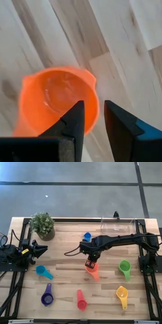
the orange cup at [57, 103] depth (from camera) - 20.2 centimeters
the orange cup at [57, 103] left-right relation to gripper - left
